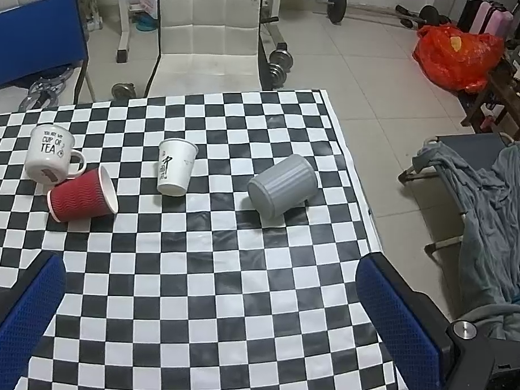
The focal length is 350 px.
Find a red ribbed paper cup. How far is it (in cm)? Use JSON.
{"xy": [82, 198], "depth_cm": 56.2}
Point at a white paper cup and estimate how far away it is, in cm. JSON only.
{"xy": [177, 151], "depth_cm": 63.4}
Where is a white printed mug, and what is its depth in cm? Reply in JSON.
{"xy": [50, 149], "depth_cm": 61.0}
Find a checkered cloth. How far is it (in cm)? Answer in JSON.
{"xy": [201, 320], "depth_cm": 51.1}
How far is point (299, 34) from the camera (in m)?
2.316
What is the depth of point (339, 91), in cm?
195.8
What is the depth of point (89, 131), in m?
0.747
